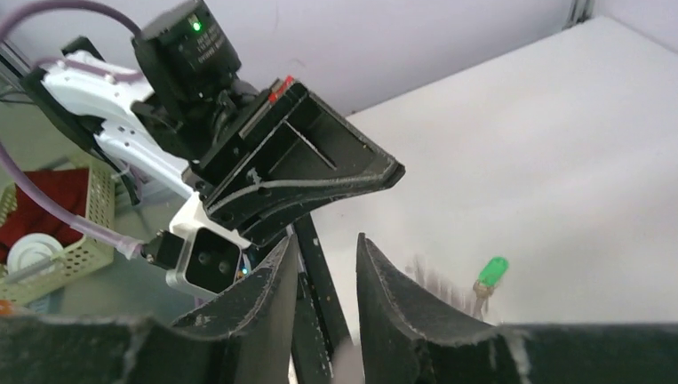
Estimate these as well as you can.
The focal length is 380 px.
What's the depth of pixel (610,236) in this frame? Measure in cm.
about 51.6 cm
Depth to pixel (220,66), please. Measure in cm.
about 27.5 cm
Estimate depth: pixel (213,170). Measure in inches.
about 9.5 in
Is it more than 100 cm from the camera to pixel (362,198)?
no
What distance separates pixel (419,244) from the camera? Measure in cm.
about 57.4 cm
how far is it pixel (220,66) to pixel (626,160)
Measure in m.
about 0.602 m
